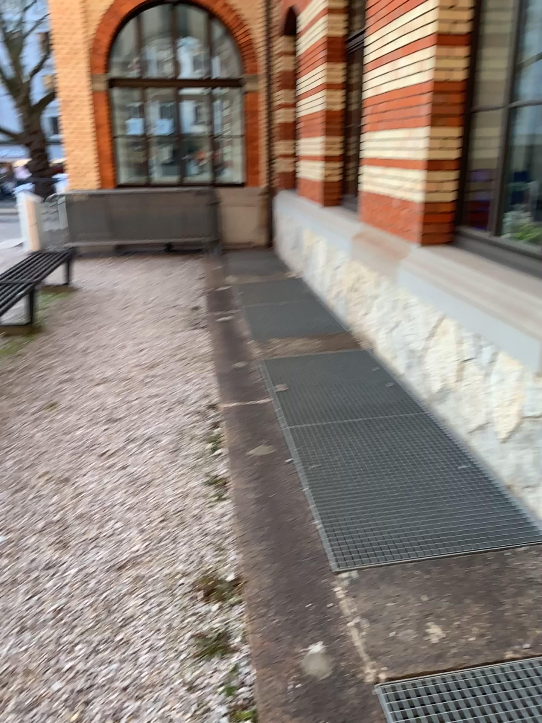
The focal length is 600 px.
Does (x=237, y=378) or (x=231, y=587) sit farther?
(x=237, y=378)

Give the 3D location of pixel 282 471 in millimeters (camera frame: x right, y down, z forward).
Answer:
(65, 618, 3133)

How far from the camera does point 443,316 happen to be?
12.7 ft

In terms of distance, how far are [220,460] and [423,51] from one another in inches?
125

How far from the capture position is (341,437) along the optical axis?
3.44 metres

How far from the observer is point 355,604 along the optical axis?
2.19m

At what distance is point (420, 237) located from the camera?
4.41m

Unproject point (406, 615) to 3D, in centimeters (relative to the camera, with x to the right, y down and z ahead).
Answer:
(48, 93, 212)

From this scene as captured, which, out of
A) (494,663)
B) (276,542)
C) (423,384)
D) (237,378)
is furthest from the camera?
(237,378)

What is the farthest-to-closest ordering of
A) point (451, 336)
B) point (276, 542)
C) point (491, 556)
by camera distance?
1. point (451, 336)
2. point (276, 542)
3. point (491, 556)

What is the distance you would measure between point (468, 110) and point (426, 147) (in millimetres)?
355

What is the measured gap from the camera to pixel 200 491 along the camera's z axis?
302 cm

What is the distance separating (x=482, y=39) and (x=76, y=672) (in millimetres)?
4146

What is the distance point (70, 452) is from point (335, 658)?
2034 mm

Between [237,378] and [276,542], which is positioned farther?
[237,378]

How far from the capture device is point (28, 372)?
15.4ft

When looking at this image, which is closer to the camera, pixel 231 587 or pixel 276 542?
pixel 231 587

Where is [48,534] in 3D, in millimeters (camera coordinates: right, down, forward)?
(-997, 809, 2688)

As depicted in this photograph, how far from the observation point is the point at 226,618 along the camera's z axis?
2188 mm

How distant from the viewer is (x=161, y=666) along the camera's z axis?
197 centimetres

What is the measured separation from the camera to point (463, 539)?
99.4 inches

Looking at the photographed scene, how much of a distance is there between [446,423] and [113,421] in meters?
2.06

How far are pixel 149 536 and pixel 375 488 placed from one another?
1.10 meters
